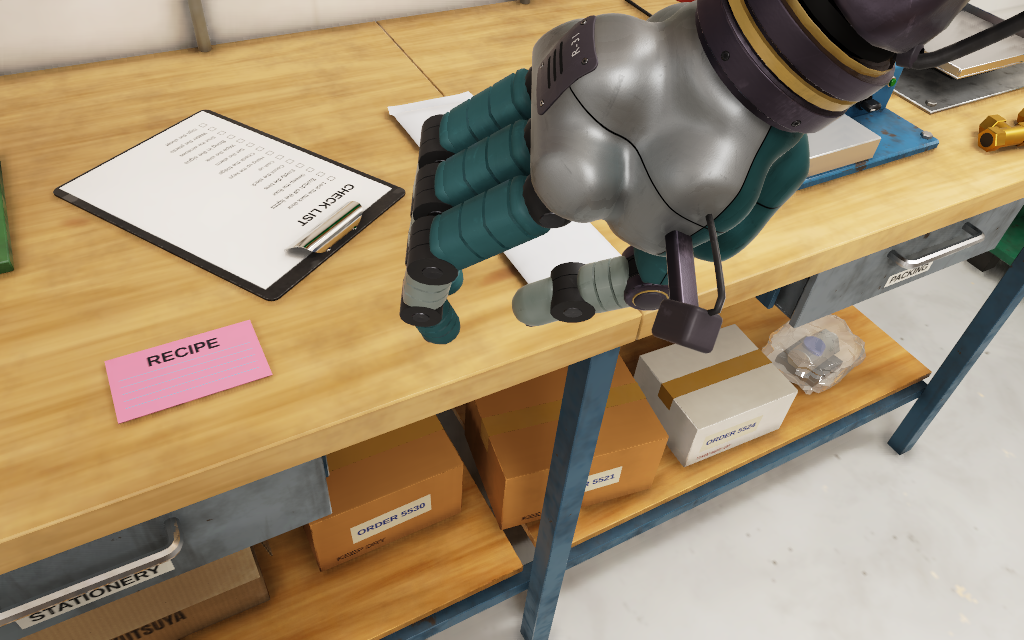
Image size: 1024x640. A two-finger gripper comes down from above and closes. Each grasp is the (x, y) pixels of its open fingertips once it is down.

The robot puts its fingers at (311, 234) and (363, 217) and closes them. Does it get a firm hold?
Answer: No

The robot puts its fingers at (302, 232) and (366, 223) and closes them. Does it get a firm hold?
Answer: No

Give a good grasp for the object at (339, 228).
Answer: [[312, 223], [348, 239]]

